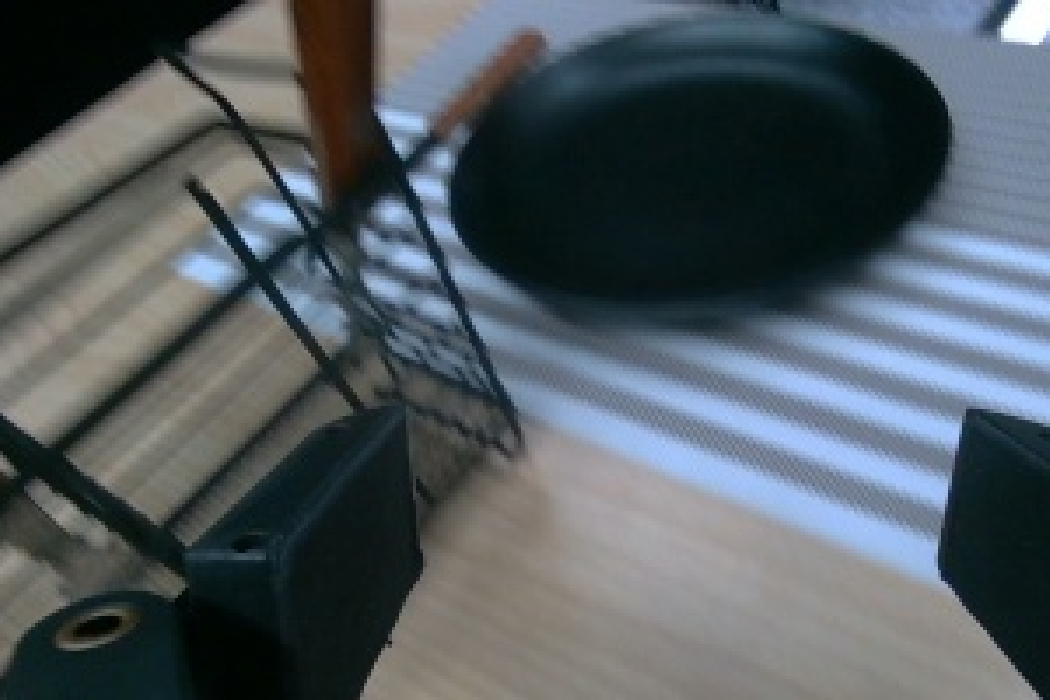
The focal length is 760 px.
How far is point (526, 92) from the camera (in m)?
0.378
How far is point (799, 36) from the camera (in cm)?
36.1
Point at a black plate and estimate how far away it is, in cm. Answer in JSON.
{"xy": [712, 155], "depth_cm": 34.8}
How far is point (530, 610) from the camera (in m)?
0.239
